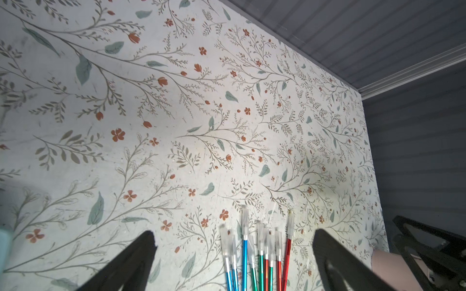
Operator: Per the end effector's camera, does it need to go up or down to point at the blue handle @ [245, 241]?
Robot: down
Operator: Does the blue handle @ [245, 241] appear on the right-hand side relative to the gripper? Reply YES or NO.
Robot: YES
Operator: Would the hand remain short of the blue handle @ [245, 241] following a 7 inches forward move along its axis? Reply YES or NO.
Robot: NO
